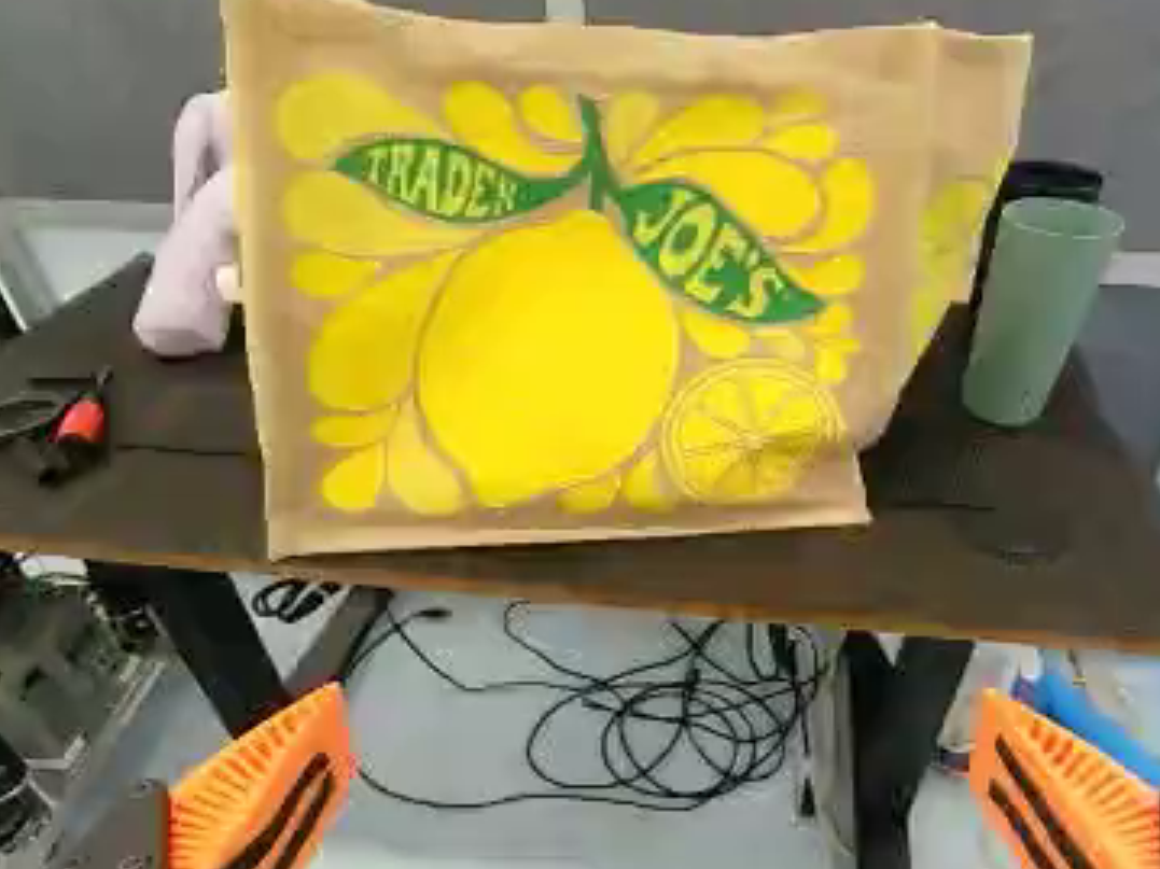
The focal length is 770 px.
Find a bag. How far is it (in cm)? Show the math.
Pixel: (573, 363)
Endpoints: (571, 541), (625, 27)
Size in the image = √((625 − 571)² + (541 − 27)²) = 517 px
Physical size ≈ 31.3 cm
Distance from the camera = focal length × physical size ÷ size in the image = 770 × 31.3 ÷ 517 = 46.6 cm
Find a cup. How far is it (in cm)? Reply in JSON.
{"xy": [1038, 311], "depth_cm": 63.2}
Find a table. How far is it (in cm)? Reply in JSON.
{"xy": [1054, 592], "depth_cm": 53.3}
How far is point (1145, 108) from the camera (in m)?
0.85
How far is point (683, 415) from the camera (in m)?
0.52
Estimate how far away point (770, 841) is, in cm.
106.0
